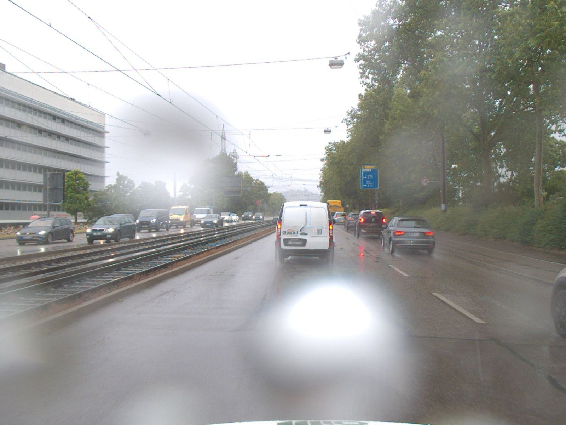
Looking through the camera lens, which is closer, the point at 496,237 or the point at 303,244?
the point at 303,244

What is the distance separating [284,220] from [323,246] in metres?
1.29

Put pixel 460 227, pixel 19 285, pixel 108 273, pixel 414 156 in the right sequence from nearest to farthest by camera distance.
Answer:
pixel 19 285, pixel 108 273, pixel 460 227, pixel 414 156

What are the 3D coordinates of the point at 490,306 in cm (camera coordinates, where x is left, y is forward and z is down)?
(-358, 981, 155)

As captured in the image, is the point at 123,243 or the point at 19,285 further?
the point at 123,243

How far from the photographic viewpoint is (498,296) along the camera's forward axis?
10959 mm

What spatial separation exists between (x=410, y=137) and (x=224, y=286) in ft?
141

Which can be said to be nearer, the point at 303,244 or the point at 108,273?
the point at 303,244

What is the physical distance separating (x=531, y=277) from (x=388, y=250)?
28.1 ft

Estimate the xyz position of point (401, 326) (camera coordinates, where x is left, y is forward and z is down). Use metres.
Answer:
(-1.58, 7.61, 1.44)

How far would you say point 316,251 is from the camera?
52.0ft

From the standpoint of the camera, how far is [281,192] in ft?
52.2

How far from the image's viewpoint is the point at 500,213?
29568mm

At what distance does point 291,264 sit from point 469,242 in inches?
594

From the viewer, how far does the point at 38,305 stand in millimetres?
11743

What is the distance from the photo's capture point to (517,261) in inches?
735

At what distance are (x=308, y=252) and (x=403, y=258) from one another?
518 centimetres

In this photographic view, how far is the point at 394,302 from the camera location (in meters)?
10.0

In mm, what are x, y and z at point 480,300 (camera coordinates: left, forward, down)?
(-3620, 10422, 1534)

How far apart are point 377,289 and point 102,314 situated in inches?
216

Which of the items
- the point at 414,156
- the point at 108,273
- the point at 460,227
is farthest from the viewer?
the point at 414,156

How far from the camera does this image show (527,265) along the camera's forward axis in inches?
686

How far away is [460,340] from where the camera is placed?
7129 mm
